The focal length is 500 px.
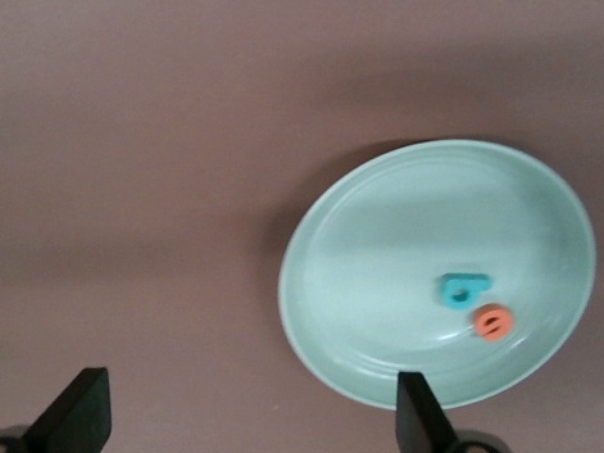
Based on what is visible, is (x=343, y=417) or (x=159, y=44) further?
(x=343, y=417)

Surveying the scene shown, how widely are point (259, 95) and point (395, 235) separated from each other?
0.125 m

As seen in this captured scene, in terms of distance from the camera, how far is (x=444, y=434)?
11.8 cm

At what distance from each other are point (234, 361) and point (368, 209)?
0.506 feet

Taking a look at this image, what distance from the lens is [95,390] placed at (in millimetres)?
140

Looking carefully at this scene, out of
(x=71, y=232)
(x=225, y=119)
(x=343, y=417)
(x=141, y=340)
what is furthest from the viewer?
(x=343, y=417)

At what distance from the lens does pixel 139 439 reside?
40.5 cm

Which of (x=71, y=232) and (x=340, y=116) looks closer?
(x=340, y=116)

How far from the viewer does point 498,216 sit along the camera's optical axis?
32.1 centimetres

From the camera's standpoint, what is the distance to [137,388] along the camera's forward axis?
381 mm

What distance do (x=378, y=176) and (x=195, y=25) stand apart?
13.9cm

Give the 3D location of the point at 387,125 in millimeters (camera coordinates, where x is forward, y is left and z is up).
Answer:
(297, -52, 61)

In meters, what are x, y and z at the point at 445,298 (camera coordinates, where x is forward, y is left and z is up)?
(0.338, -0.096, -0.048)

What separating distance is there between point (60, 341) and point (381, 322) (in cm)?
23.3

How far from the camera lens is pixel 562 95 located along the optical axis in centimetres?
29.2

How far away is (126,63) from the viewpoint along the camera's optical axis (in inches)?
10.94

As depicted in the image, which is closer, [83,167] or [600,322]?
[83,167]

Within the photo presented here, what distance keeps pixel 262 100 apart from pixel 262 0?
0.055 meters

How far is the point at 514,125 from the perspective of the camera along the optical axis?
0.299 meters

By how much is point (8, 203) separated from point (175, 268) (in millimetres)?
114

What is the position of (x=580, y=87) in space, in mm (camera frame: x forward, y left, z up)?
(291, -164, 82)

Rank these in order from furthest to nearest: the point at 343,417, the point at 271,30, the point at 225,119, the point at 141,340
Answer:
the point at 343,417 → the point at 141,340 → the point at 225,119 → the point at 271,30

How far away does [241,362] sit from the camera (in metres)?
0.372
